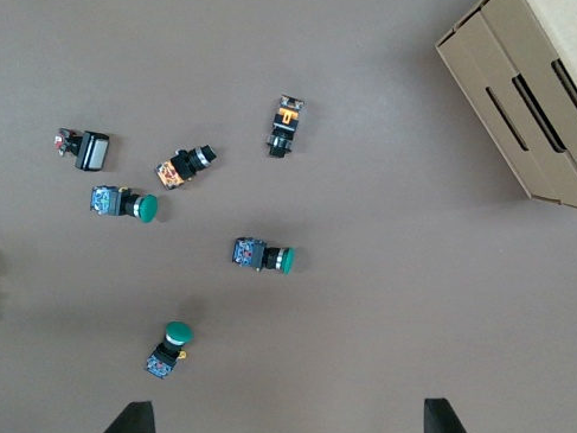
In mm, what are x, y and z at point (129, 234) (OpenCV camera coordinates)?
(-220, 25, 653)

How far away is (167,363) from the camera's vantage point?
2.116 feet

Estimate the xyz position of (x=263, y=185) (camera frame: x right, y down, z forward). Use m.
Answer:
(-0.033, -0.041, 0.629)

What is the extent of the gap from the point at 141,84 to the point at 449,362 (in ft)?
1.89

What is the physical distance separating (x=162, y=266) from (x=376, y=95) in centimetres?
37.4

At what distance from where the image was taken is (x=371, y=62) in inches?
23.43

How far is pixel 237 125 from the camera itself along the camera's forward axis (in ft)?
2.03

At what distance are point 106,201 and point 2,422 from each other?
15.73 inches

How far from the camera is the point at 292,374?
2.183ft

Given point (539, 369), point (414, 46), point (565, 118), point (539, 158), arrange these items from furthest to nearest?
point (539, 369), point (414, 46), point (539, 158), point (565, 118)

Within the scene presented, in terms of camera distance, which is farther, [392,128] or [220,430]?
[220,430]

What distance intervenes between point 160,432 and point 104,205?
354mm

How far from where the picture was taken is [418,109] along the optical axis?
59.9 cm

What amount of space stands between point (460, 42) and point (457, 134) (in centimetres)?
13.2

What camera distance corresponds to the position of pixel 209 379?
2.217ft

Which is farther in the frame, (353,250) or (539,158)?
(353,250)

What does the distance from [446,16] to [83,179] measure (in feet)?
1.72

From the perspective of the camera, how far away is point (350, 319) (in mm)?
647

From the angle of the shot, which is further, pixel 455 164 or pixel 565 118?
pixel 455 164

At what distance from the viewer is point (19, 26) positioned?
62.4cm

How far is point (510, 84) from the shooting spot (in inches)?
17.86

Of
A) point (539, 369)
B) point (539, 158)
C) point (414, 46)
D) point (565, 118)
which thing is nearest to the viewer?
point (565, 118)

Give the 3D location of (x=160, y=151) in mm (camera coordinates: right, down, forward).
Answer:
(-171, -87, 633)
